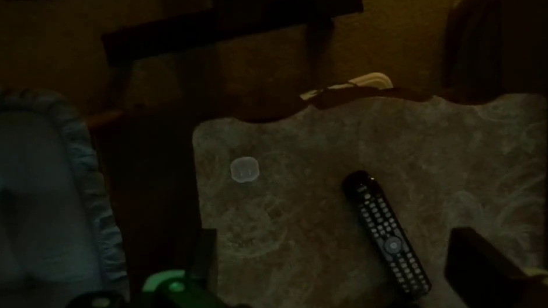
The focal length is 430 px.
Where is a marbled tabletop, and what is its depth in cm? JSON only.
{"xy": [314, 224], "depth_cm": 63.9}
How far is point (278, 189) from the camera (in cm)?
62.7
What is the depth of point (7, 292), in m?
0.77
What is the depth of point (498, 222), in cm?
65.9
